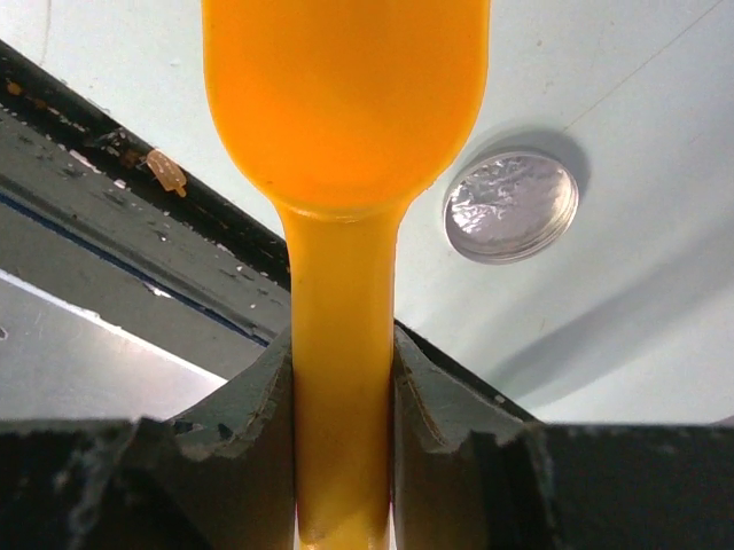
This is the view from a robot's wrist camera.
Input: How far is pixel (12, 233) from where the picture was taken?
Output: 31.1 cm
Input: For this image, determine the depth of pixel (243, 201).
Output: 31.4 cm
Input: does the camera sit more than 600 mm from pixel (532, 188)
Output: Nope
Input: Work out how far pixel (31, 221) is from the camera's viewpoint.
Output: 30.7 cm
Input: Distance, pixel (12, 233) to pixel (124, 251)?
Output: 7.0 cm
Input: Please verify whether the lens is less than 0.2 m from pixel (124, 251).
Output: Nope
